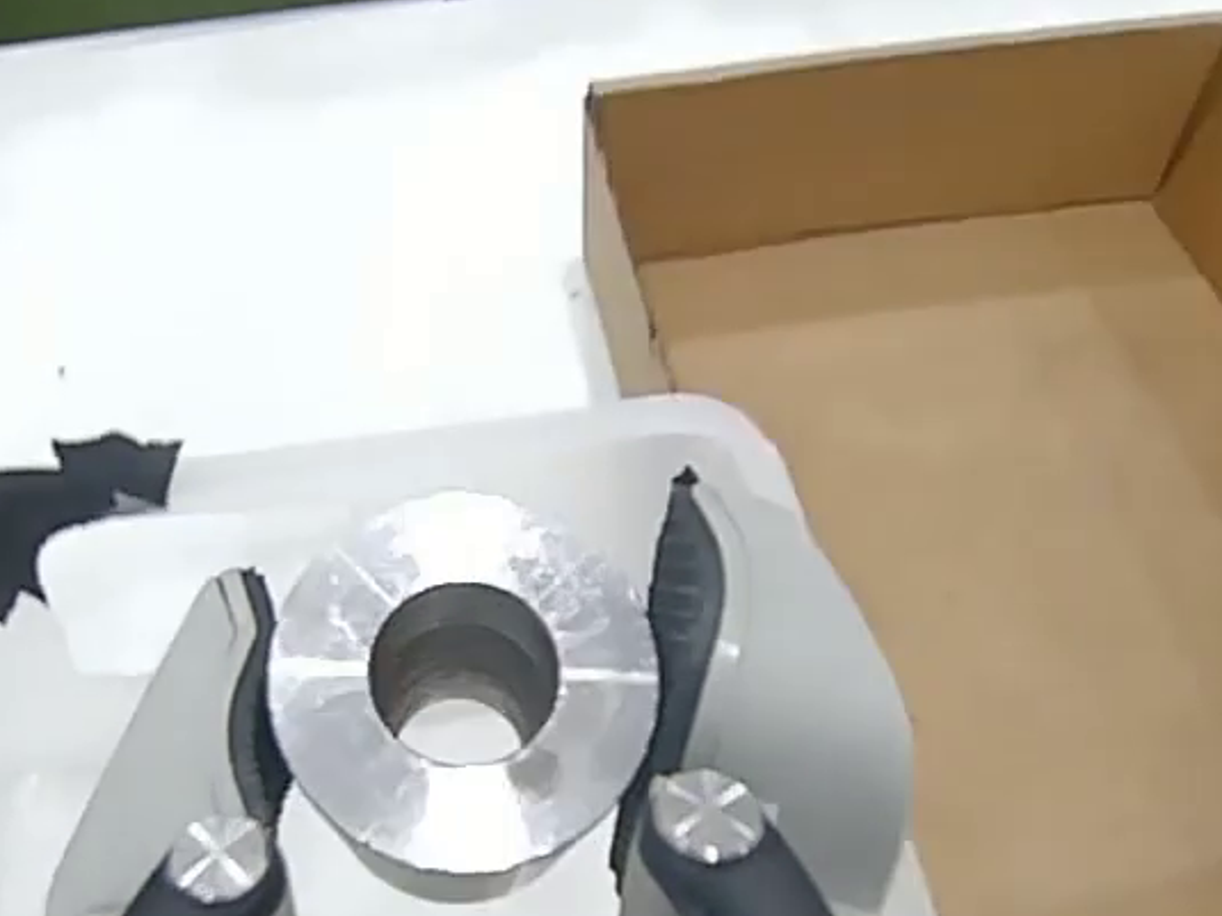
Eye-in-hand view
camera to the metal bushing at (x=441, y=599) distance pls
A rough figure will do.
4 inches
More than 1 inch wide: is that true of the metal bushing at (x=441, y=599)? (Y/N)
Y
